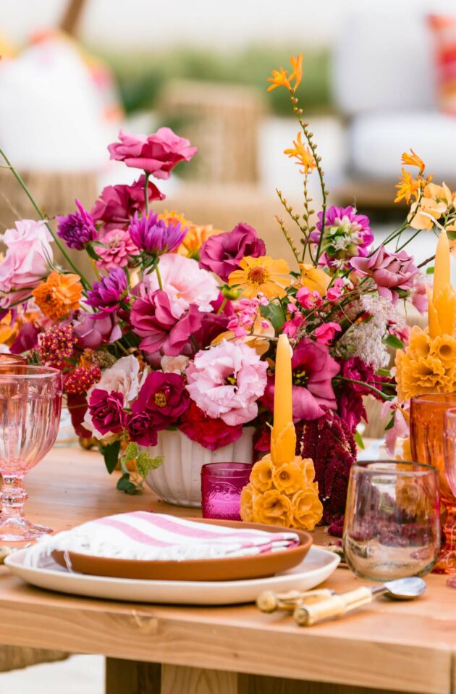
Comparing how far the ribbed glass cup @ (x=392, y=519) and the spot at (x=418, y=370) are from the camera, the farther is the spot at (x=418, y=370).
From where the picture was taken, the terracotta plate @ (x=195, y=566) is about 142.9 cm away.
